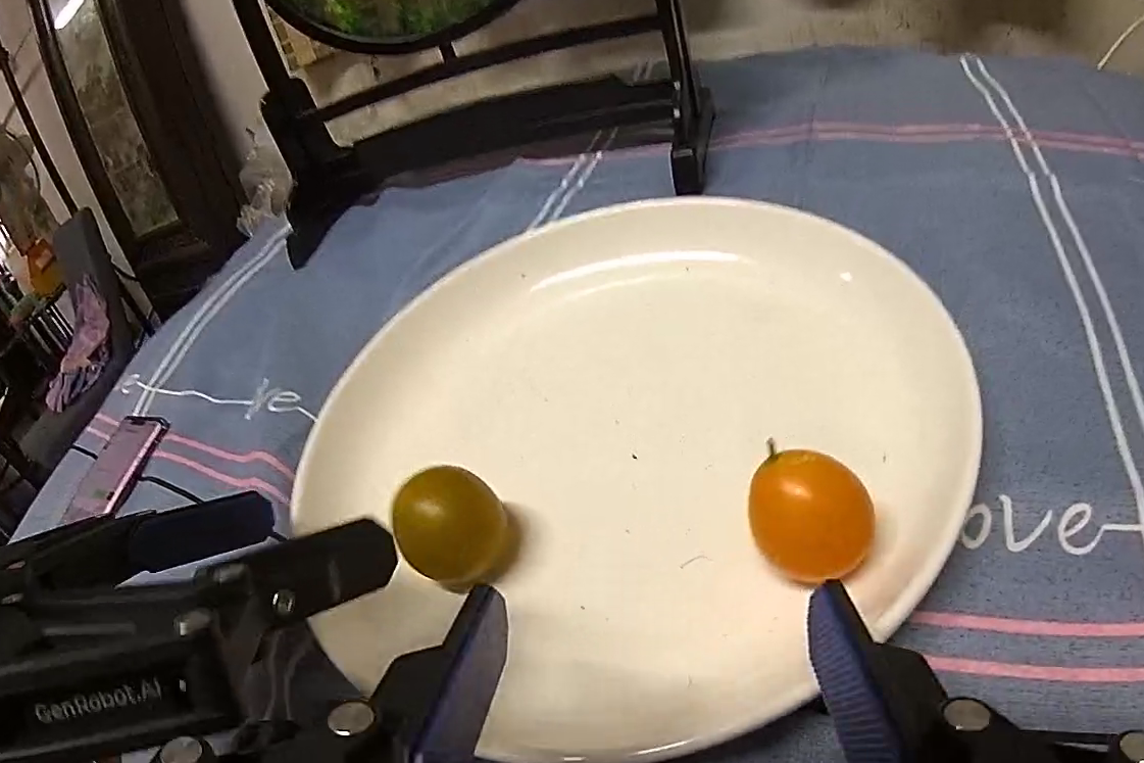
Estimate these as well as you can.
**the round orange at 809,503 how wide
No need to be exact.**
From the image, the width of the round orange at 809,503 is estimated at 4 cm.

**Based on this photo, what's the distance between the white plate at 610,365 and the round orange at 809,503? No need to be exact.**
The segment joining the white plate at 610,365 and the round orange at 809,503 has a length of 13 cm.

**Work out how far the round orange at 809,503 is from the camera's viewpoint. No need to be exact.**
The round orange at 809,503 has a depth from the camera of 16 cm.

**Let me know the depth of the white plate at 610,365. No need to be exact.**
From where the picture was taken, the white plate at 610,365 is about 26 cm away.

